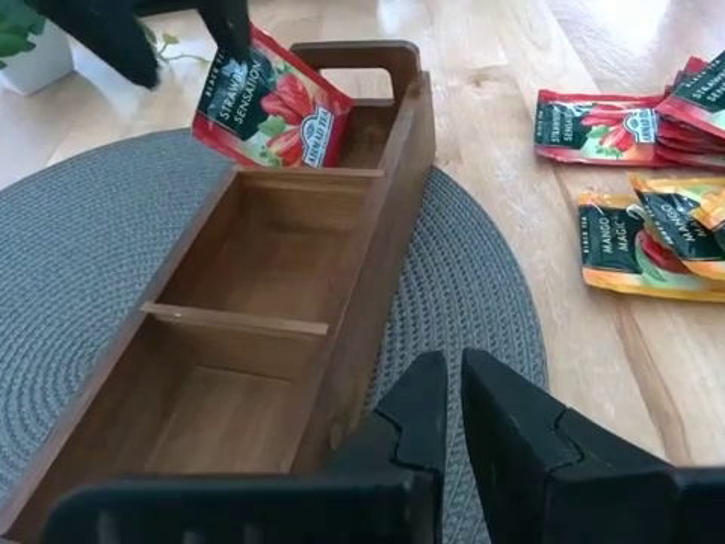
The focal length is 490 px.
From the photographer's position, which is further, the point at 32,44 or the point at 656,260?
the point at 32,44

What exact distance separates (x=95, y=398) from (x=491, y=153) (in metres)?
0.222

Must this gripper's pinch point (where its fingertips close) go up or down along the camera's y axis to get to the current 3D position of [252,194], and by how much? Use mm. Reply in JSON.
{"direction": "up", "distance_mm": 56}

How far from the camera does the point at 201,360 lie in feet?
0.643

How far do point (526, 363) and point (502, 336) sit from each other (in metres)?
0.015

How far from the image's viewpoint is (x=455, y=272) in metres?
0.221

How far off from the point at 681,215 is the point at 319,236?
0.162m

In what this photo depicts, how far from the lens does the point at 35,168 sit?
35.2 cm

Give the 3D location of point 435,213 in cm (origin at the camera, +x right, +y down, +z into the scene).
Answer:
(3.8, -3.0, 24.9)

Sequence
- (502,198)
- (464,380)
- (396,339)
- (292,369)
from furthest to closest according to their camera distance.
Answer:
(502,198) > (396,339) > (292,369) > (464,380)

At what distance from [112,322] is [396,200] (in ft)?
0.482

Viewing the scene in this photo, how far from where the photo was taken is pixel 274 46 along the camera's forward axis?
0.769 feet

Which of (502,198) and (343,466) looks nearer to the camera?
(343,466)

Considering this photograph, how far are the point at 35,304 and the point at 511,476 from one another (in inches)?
10.49

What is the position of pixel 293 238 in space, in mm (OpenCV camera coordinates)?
(-33, -16, 241)

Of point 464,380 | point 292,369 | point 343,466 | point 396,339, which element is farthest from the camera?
point 396,339

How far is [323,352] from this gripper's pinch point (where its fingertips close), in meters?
0.053

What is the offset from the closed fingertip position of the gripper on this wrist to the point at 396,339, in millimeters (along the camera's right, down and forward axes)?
(-5, 8, 96)

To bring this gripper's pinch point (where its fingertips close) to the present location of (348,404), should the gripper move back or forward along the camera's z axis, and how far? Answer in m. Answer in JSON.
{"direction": "forward", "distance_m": 0.060}

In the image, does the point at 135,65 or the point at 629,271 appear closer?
the point at 629,271

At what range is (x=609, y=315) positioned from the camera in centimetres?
19.2

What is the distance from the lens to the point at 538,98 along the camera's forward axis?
0.289 m

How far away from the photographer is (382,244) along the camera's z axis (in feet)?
0.638

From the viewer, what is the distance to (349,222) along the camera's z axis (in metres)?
0.227

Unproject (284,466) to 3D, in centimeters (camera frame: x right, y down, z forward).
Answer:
(-2.0, 5.1, 13.0)

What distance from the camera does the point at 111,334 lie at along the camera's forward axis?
236 millimetres

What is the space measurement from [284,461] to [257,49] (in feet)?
0.598
